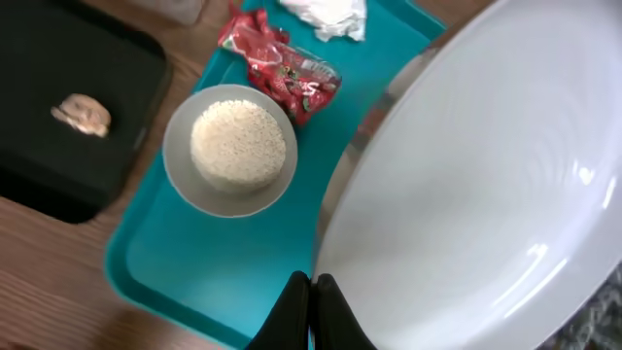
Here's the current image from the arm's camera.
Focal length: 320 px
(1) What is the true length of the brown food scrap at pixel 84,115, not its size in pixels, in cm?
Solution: about 4.8 cm
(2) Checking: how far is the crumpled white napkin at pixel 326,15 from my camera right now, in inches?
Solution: about 11.9 in
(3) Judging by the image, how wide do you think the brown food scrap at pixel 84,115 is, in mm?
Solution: about 34 mm
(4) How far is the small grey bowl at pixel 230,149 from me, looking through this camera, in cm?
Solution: about 31.8 cm
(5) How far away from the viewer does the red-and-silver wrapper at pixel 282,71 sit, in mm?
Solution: about 292 mm
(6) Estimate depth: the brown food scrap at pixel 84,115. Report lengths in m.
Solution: about 0.300 m
